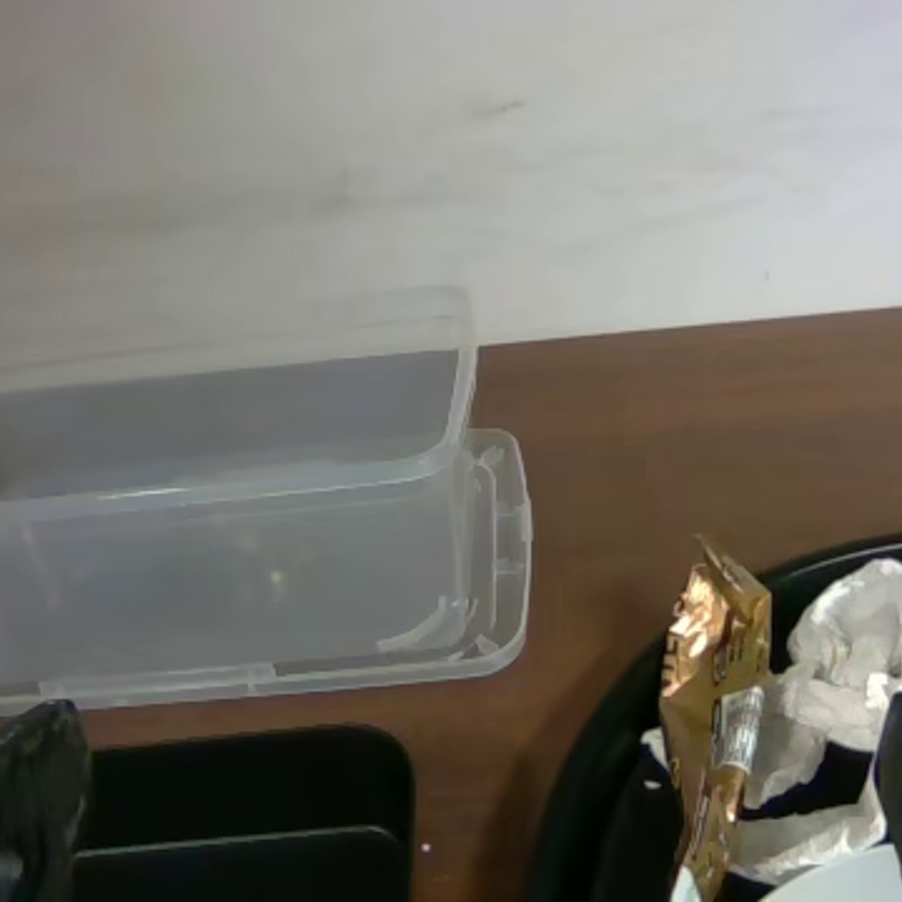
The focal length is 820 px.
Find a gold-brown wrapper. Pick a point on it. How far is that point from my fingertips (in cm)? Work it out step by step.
Where the fingertips would meet: at (484, 741), depth ≈ 9.5 cm
Gold-brown wrapper: at (720, 637), depth ≈ 28.2 cm
Ahead = object depth - fingertip depth = 28.2 - 9.5 = 18.7 cm
Right of the fingertips ≈ 8.0 cm
Down from the fingertips ≈ 3.0 cm
Distance = √(ahead² + right² + down²) = √(18.7² + 8.0² + 3.0²) = 20.6 cm
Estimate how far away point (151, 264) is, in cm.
61.3
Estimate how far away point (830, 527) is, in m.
0.392
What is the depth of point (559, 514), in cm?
42.9
